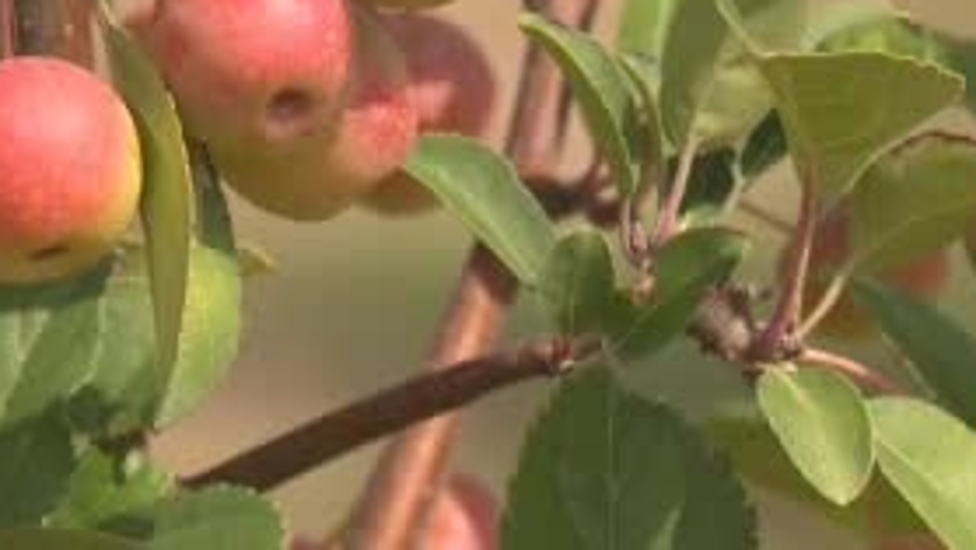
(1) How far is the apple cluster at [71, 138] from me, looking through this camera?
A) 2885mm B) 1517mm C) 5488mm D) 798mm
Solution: D
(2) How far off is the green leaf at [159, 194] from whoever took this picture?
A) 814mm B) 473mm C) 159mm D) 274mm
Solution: A
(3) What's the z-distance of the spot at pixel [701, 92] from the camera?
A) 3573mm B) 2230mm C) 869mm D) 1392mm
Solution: C
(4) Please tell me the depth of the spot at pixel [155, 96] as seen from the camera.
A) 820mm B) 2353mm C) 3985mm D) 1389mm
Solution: A
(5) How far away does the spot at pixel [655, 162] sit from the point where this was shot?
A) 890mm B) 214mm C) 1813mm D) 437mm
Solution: A
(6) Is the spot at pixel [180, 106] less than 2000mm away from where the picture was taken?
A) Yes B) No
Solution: A
